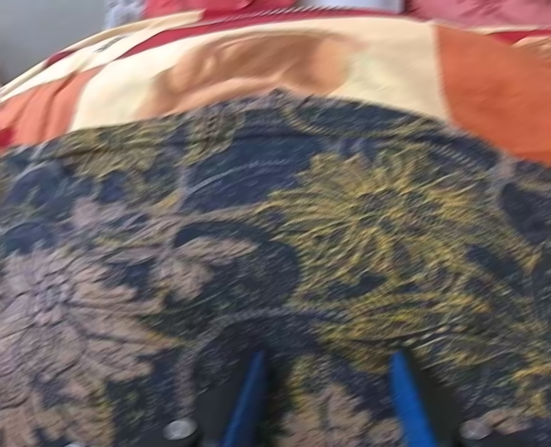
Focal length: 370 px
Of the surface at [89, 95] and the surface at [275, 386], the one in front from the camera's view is the surface at [275, 386].
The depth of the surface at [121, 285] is 137 millimetres.
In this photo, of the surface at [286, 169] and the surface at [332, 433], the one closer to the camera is the surface at [332, 433].
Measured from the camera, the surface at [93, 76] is 317 millimetres away.
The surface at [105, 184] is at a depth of 208 millimetres.
